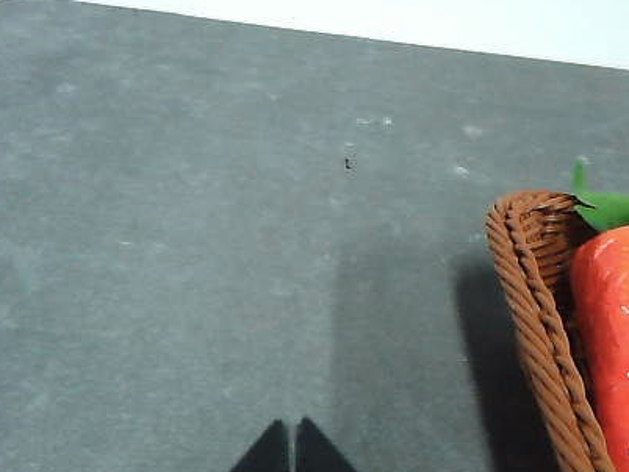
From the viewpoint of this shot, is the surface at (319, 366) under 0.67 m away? Yes.
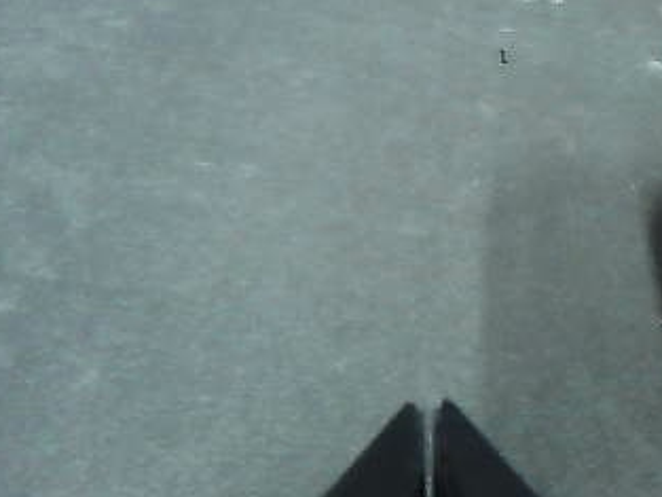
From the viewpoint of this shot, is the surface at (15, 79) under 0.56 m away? Yes.
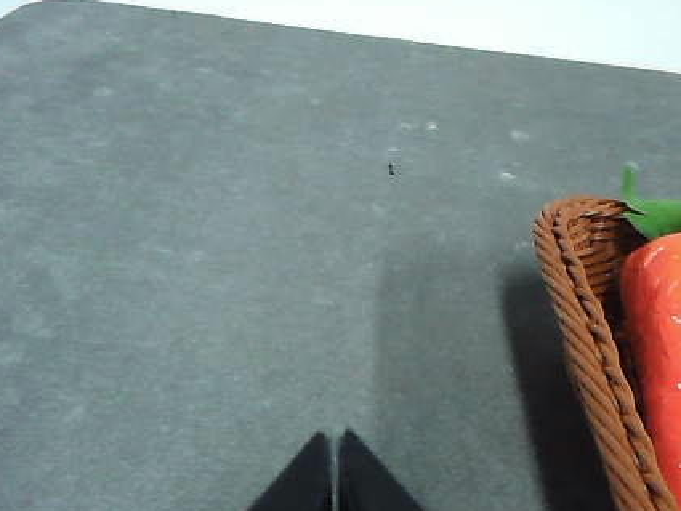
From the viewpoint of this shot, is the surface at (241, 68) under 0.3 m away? No.
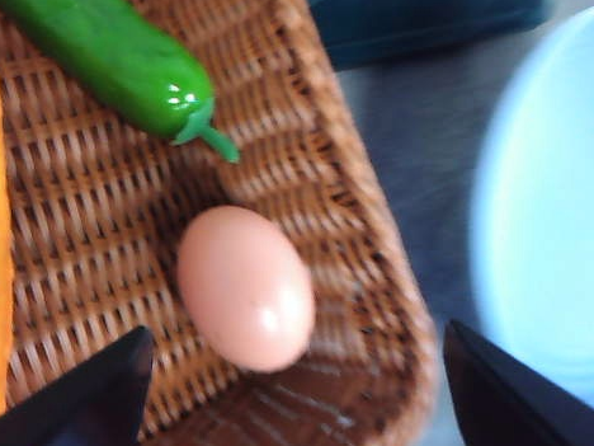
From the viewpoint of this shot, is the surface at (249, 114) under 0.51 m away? Yes.
